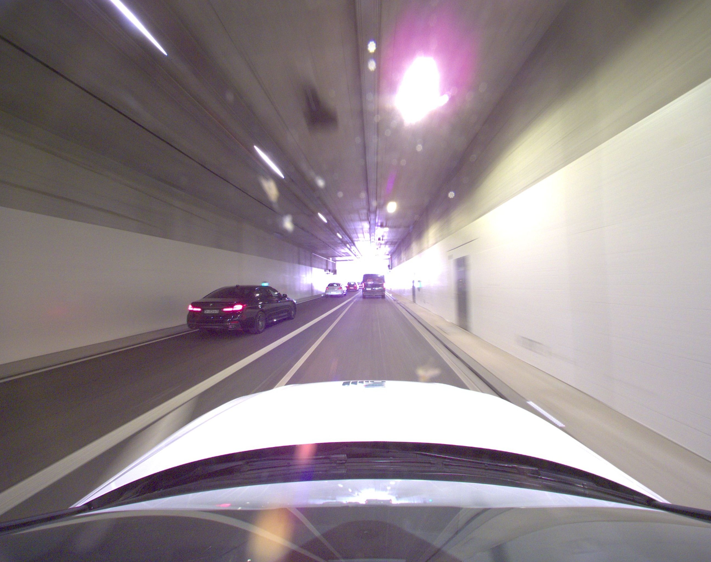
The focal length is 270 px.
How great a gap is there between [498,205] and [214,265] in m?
11.2

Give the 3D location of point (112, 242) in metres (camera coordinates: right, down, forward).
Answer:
(-6.78, -1.01, 7.27)

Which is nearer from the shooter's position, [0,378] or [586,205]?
[586,205]

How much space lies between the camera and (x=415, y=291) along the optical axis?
17.6m

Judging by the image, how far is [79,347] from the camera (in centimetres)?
639

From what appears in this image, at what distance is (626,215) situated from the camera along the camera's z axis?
9.16ft

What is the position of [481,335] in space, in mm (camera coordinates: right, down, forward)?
(3089, 1404, 6801)

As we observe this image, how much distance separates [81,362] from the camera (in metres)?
5.51

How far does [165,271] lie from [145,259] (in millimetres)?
842

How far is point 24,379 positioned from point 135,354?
1.63m

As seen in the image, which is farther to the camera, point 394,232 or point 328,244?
point 328,244

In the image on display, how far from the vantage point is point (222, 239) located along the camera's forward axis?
40.3ft

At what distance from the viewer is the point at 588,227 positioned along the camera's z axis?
3306 millimetres

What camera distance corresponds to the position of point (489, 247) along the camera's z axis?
6.12 m

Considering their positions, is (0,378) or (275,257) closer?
(0,378)

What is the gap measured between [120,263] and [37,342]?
255cm

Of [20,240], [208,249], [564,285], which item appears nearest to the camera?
[564,285]

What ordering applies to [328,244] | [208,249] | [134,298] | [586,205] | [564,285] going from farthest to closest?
[328,244], [208,249], [134,298], [564,285], [586,205]

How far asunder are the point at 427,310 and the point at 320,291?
20167 millimetres

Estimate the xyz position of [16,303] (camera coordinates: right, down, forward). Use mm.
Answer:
(-6894, 471, 5328)

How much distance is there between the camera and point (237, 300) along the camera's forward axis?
7.26 meters

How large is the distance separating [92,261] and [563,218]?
10178 mm

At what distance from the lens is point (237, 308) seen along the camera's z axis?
276 inches
